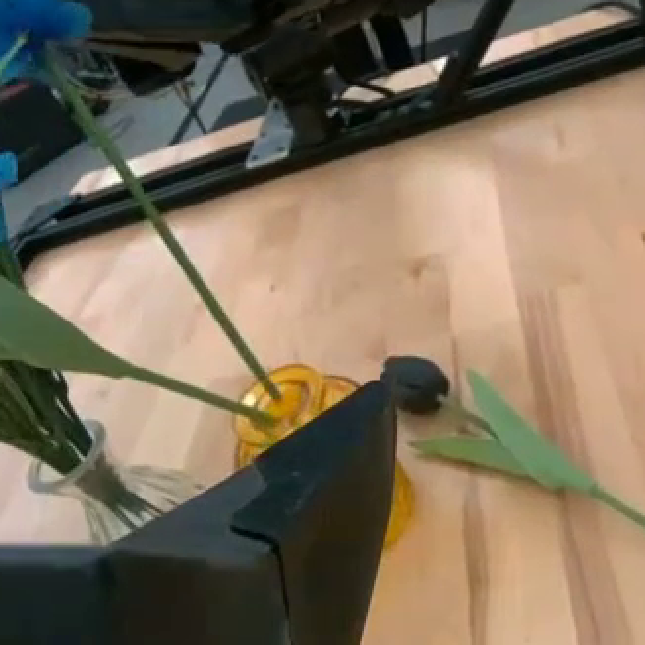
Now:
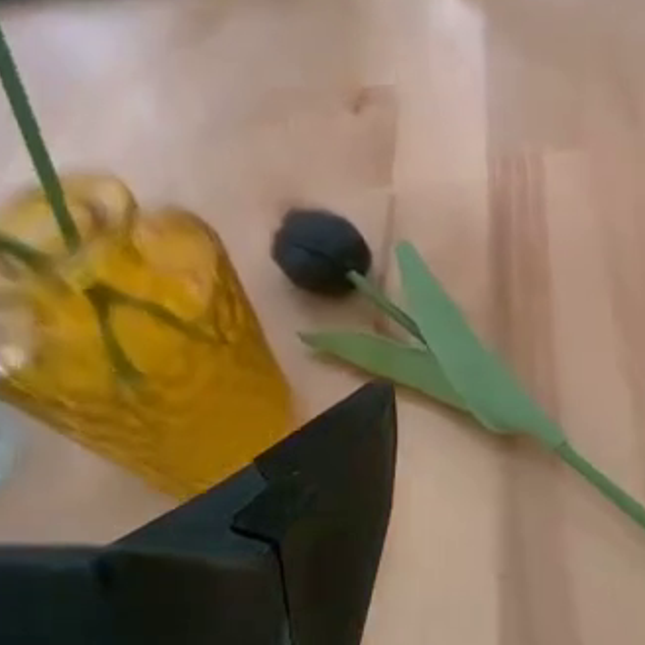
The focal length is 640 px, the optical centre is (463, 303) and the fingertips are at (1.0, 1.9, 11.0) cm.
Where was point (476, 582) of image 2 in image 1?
[554, 588]
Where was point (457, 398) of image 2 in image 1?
[522, 469]
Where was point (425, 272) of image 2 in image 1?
[487, 387]
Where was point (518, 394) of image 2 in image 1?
[562, 459]
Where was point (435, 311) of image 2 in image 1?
[498, 412]
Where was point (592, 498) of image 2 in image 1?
[623, 523]
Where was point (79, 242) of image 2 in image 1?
[284, 404]
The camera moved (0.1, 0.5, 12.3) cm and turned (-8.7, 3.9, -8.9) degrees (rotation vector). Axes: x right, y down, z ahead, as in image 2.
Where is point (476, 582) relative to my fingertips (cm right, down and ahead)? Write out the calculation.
Same point in image 1: (554, 588)
Lens distortion: small
Without the rotation = (554, 588) rotated by (8.7, -3.9, 8.9) degrees = (471, 484)
Disparity in y = 484 - 582 = -98 px
Pixels from centre = 484 - 303 = 181 px
Depth = (focal length * move down - pixels from centre * move ahead) / disparity = (640 * 0.5 - 181 * 12.3) / (-98) = (320 - 2226.3) / (-98) = -1906.3 / (-98) = 19.5 cm
Right of the camera = (x - centre x) * depth / focal length = (476 - 463) * 19.5 / 640 = 0.4 cm
Down from the camera = (y - centre y) * depth / focal length = (582 - 303) * 19.5 / 640 = 8.5 cm
From the fingertips = (right, down, depth) - fingertips = (0.4, 8.5, 19.5) - (1.0, 1.9, 11.0) = (-0.6, 6.6, 8.5) cm
Between the fingers? no
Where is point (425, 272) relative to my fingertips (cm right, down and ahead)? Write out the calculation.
Same point in image 1: (487, 387)
Lens distortion: small, but there's too little parallax to triangulate reliably
Depth by eye: about 24.4 cm
Right of the camera = (x - centre x) * depth / focal length = (425 - 463) * 24.4 / 640 = -1.4 cm
Down from the camera = (y - centre y) * depth / focal length = (272 - 303) * 24.4 / 640 = -1.2 cm
From the fingertips = (right, down, depth) - fingertips = (-1.4, -1.2, 24.4) - (1.0, 1.9, 11.0) = (-2.4, -3.1, 13.4) cm
Between the fingers? no
